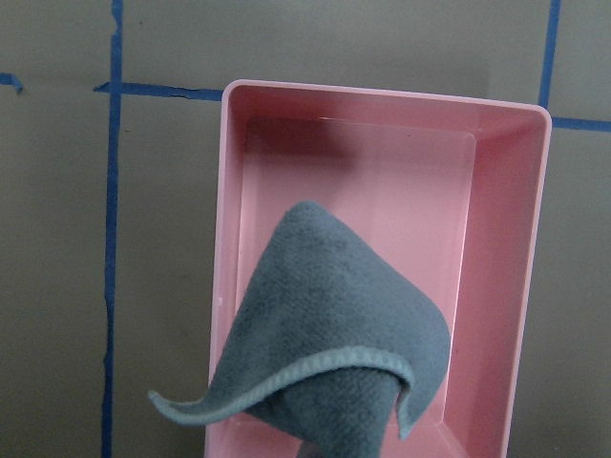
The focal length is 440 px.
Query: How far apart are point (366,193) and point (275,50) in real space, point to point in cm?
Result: That's roughly 15.8 centimeters.
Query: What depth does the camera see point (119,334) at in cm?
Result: 42.5 centimeters.
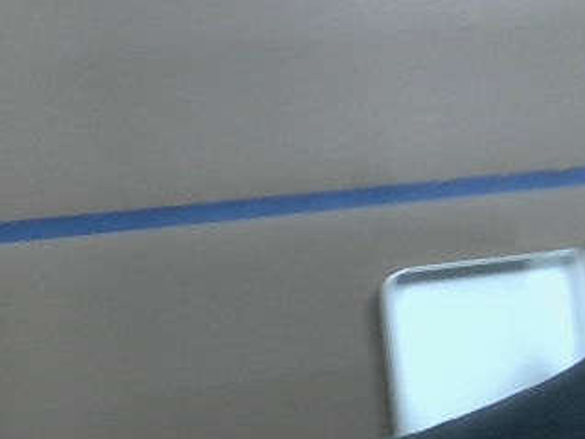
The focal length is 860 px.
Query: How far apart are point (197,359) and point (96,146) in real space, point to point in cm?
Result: That's roughly 11.2 centimeters.
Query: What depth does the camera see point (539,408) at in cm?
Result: 32.2 centimeters.
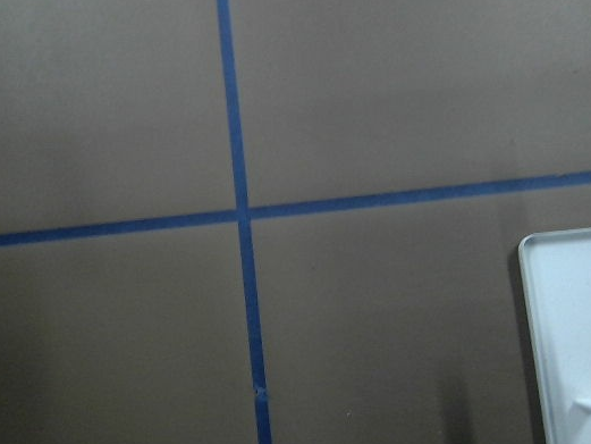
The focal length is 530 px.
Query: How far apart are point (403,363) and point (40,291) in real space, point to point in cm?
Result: That's roughly 28.3 centimeters.
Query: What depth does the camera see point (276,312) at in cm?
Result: 39.3 centimeters.
